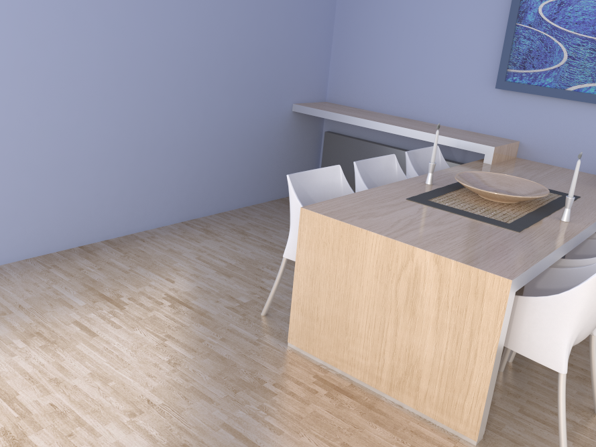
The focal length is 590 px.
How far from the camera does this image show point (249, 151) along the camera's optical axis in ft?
15.8

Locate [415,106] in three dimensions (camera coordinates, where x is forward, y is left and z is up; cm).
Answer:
(482, -97, 96)

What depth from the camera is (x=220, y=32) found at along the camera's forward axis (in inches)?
167

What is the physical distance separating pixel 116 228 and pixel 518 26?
3115 millimetres

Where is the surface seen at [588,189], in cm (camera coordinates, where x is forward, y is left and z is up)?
(358, -178, 20)

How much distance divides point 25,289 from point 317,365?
166 cm

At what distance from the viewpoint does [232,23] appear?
4.32 metres

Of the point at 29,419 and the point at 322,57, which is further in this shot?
the point at 322,57

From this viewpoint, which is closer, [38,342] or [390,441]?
[390,441]

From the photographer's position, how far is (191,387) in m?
2.56

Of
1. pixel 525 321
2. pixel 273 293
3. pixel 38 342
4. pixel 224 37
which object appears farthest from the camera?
pixel 224 37

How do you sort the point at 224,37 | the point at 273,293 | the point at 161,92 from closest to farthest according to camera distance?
1. the point at 273,293
2. the point at 161,92
3. the point at 224,37

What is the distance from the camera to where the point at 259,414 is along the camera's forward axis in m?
2.42

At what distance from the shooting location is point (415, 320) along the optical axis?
7.94 feet

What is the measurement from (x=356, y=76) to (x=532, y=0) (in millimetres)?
1601

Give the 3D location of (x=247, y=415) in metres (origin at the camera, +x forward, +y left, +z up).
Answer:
(2.41, 0.20, -0.77)

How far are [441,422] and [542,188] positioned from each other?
1.45 meters

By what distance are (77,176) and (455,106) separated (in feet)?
9.22

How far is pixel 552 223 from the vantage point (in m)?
2.83

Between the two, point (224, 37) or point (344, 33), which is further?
point (344, 33)

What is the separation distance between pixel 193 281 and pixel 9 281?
0.99 m

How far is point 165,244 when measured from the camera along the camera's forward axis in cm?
404

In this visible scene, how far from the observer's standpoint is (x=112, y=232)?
159 inches
